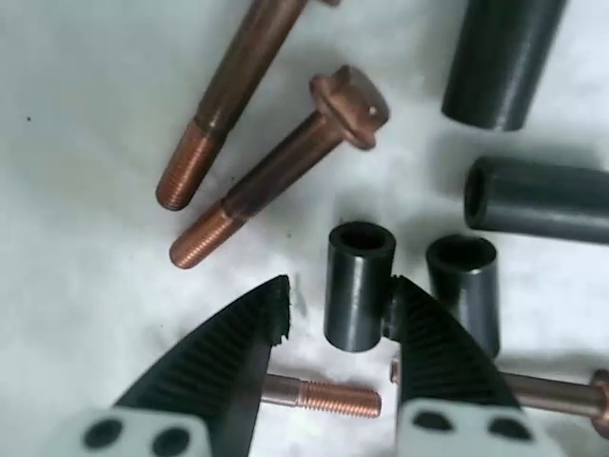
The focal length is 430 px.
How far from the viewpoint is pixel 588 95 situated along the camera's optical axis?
0.328 feet

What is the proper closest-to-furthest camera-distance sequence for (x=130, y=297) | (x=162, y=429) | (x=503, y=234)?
(x=162, y=429) < (x=503, y=234) < (x=130, y=297)

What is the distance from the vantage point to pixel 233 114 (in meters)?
0.10

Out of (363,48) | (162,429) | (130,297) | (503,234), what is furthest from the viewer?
(130,297)

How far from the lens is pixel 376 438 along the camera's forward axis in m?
0.17

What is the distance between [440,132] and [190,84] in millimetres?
62

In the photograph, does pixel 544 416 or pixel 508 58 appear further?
pixel 544 416

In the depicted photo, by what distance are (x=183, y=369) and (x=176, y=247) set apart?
1.54 inches

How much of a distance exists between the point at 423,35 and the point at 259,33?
37 mm

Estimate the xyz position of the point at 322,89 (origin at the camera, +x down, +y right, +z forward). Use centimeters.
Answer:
(-2.9, 0.2, 8.8)

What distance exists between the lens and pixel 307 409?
16.2 centimetres

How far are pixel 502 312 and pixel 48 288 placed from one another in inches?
5.80

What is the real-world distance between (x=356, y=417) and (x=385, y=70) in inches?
4.86

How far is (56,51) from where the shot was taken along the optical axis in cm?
10.5

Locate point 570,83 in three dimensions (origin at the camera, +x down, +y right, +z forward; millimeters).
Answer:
(-33, 59, 99)

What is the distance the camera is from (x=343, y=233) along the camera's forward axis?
0.379 ft

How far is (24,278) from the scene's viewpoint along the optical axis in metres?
0.14

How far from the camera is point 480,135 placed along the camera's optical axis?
10.5cm

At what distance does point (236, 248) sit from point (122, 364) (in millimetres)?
71

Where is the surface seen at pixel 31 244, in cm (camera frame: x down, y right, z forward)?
(0.5, -8.8, 13.5)

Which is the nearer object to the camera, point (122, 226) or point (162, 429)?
point (162, 429)

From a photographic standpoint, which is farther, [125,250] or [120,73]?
[125,250]

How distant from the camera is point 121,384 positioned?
16.4 cm
